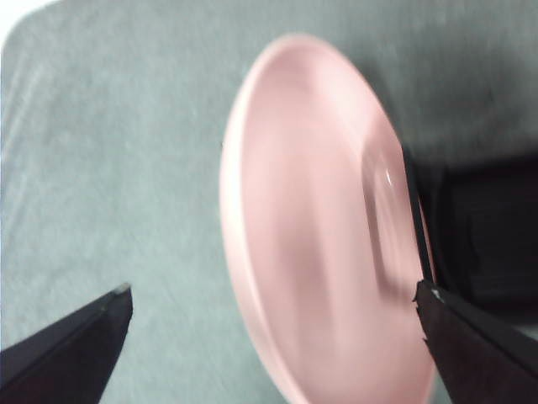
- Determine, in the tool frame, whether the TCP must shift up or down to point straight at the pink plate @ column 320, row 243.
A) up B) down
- B) down
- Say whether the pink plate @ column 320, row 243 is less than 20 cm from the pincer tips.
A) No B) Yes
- B) Yes
